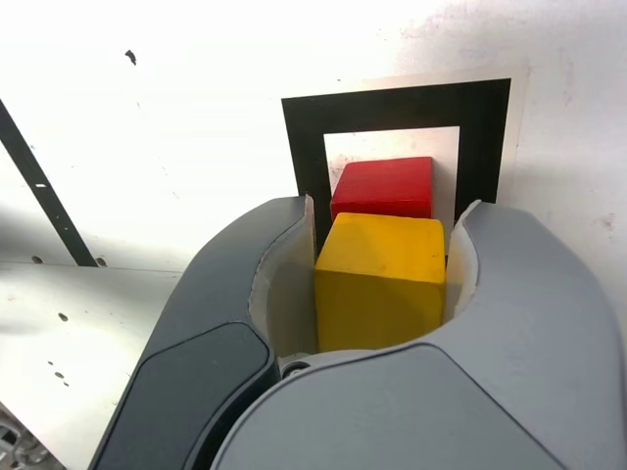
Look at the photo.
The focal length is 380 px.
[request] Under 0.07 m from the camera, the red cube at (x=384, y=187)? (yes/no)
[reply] no
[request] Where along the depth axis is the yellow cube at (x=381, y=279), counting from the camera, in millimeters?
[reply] about 115 mm
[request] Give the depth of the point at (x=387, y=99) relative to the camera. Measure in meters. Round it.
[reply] about 0.17 m
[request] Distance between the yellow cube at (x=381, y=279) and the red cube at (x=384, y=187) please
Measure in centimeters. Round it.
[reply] about 6 cm
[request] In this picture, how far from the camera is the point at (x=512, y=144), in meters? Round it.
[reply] about 0.16 m
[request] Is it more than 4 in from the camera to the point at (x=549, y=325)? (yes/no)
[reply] no
